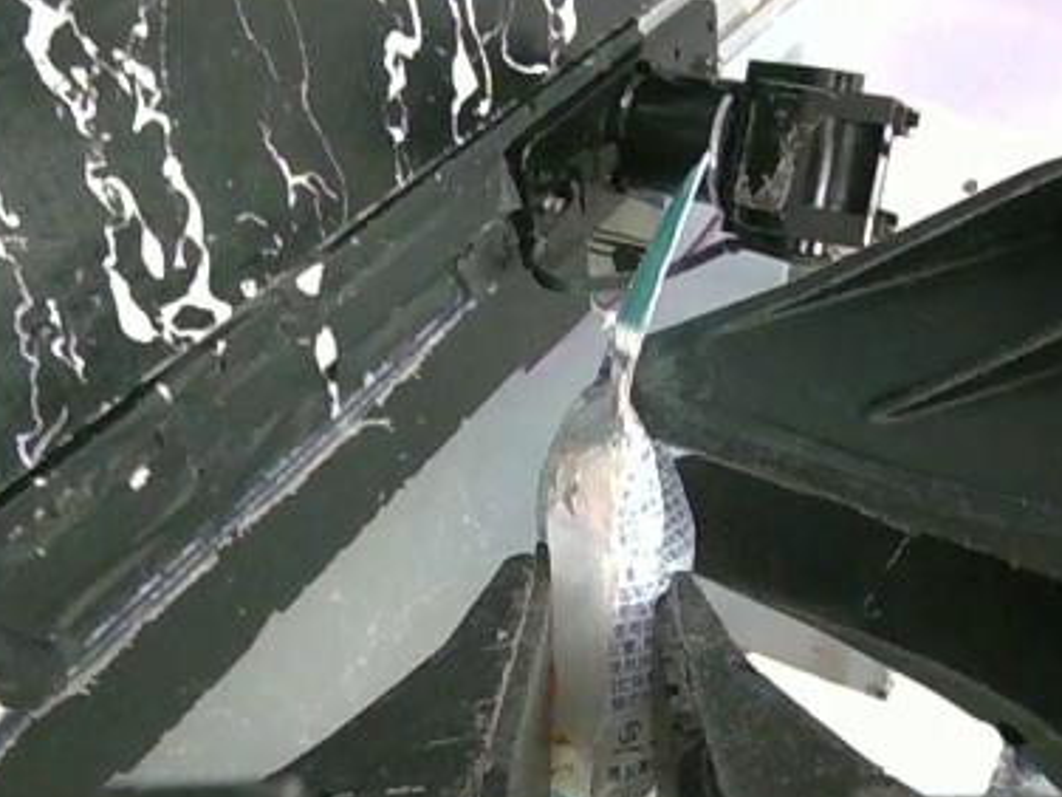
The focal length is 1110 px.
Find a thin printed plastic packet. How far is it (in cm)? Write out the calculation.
Location: (617, 524)
Edges: (552, 569), (673, 573)
Apparent size = √((673 - 552)² + (573 - 569)²) = 121 px
Physical size ≈ 1.5 cm
Depth = focal length × physical size / apparent size = 1110 × 1.5 / 121 = 13.8 cm
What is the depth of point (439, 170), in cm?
45.6
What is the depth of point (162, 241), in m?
0.340
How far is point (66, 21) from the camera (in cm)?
29.3
